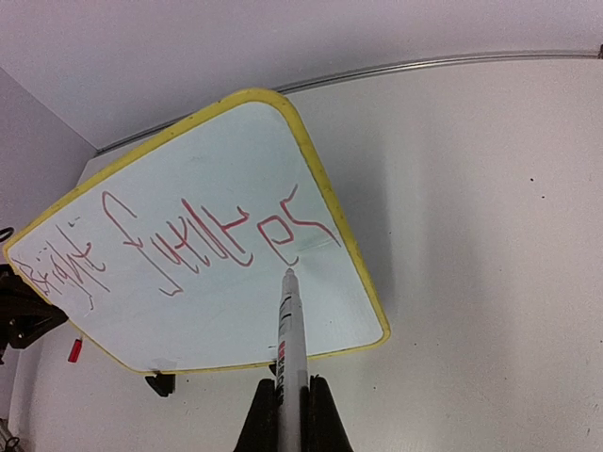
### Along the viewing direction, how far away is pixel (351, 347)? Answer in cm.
24.9 centimeters.

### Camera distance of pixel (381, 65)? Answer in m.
0.437 meters.

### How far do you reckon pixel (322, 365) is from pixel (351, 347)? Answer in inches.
1.7 inches.

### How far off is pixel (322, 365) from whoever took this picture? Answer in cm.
27.4 centimeters.

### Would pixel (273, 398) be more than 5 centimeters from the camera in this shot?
Yes.

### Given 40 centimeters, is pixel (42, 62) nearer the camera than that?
No.

